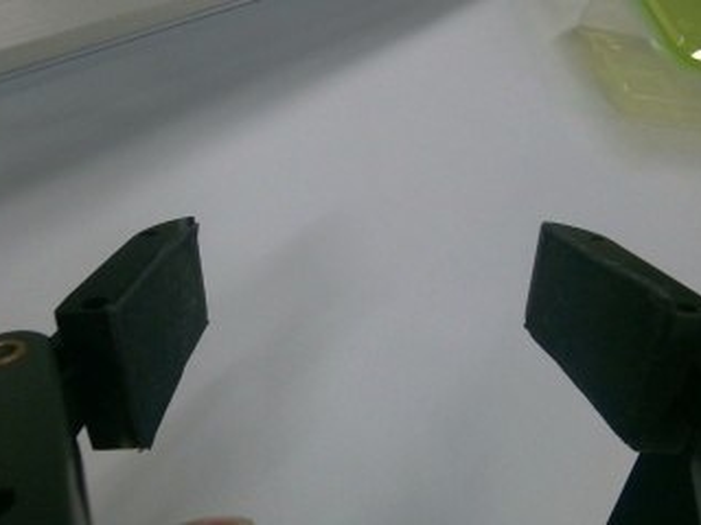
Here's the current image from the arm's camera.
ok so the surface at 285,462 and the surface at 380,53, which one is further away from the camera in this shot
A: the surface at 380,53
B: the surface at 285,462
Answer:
A
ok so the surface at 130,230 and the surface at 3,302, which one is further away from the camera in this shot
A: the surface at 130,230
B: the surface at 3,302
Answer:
A
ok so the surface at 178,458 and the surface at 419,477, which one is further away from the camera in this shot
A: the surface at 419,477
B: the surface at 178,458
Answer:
A
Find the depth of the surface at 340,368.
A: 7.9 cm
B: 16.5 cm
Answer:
B
